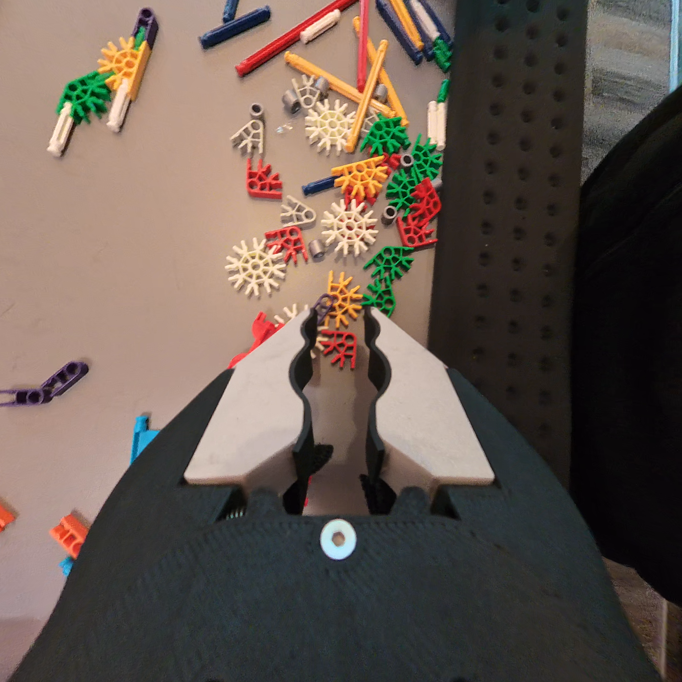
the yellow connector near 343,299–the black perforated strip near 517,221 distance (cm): 12.9
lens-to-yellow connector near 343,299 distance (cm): 19.6
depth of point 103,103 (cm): 18.4
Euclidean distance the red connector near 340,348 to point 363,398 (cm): 3.7
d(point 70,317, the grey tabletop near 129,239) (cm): 6.0
